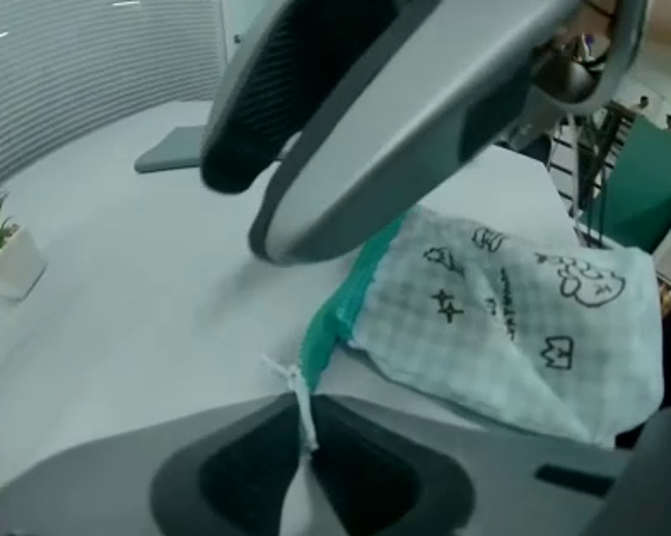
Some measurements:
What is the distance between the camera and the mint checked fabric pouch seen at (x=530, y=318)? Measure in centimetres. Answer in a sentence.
In camera coordinates, the mint checked fabric pouch seen at (x=530, y=318) has a depth of 11.5 centimetres.
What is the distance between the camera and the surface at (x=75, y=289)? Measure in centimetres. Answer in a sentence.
In camera coordinates, the surface at (x=75, y=289) has a depth of 13.7 centimetres.
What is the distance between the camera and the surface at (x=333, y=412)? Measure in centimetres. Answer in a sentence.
In camera coordinates, the surface at (x=333, y=412) has a depth of 7.3 centimetres.
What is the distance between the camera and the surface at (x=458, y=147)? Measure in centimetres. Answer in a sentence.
In camera coordinates, the surface at (x=458, y=147) has a depth of 6.2 centimetres.
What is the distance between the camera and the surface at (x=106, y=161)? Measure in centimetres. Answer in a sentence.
In camera coordinates, the surface at (x=106, y=161) has a depth of 30.4 centimetres.
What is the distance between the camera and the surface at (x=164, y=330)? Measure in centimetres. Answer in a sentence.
In camera coordinates, the surface at (x=164, y=330) has a depth of 12.7 centimetres.
